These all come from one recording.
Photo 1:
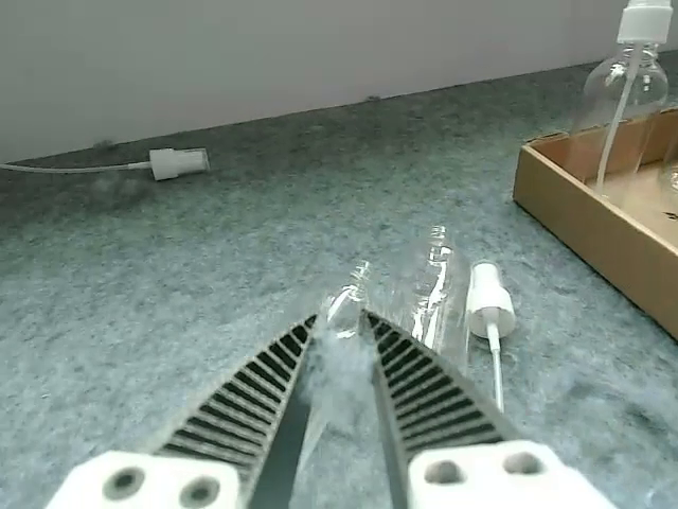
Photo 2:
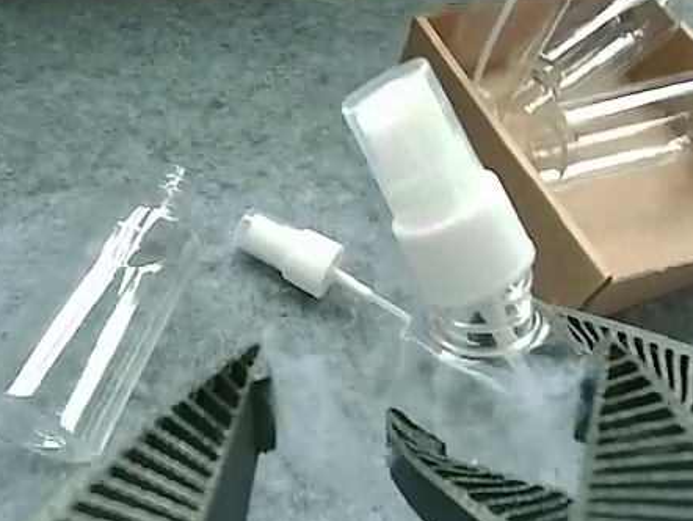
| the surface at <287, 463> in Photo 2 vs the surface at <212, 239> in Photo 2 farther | The surface at <212, 239> in Photo 2. |
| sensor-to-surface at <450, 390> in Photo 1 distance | 9.7 cm. |
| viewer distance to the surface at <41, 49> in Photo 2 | 32.2 cm. |
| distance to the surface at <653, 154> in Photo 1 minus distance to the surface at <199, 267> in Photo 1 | 6.8 cm. |
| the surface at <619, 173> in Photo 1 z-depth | 29.2 cm. |
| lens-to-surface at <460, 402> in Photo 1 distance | 9.4 cm. |
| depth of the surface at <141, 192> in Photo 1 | 35.2 cm. |
